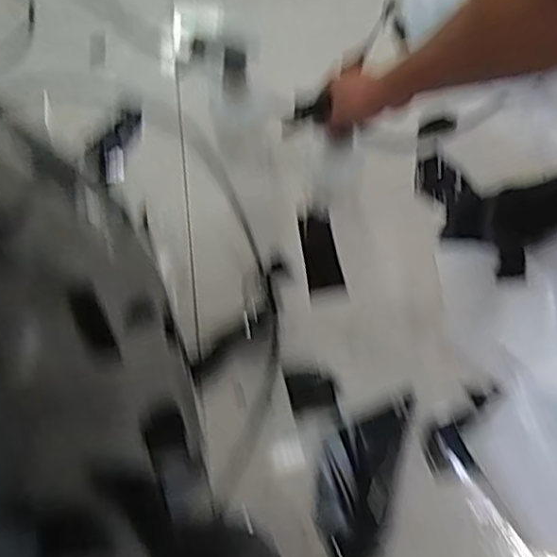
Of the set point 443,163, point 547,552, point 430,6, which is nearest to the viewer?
point 547,552

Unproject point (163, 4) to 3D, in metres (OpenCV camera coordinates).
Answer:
(-0.209, -0.504, 1.118)

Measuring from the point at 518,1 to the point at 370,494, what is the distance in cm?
70.4

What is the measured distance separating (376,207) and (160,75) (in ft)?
1.46

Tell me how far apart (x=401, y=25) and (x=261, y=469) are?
806 mm

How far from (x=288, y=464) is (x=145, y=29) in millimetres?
815

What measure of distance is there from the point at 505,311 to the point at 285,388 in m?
0.35

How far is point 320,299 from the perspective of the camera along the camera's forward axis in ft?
3.07

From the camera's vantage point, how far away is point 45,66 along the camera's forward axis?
3.584ft

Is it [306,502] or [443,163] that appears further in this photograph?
[443,163]

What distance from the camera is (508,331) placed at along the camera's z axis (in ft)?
3.00

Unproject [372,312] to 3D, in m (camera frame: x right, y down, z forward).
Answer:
(0.144, 0.051, 0.929)

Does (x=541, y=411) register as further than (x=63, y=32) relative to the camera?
No

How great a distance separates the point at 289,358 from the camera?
0.92 meters

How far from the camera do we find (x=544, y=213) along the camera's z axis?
3.075 feet

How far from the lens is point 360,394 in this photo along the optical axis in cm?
91.4

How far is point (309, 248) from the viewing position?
37.68 inches

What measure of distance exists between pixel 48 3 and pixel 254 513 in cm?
90.0

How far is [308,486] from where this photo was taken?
0.89 meters

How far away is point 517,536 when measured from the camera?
34.58 inches

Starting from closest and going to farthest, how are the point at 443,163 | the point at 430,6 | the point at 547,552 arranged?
the point at 547,552, the point at 443,163, the point at 430,6

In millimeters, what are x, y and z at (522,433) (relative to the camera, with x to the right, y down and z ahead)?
(359, 228, 886)

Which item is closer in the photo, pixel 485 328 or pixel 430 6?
pixel 485 328
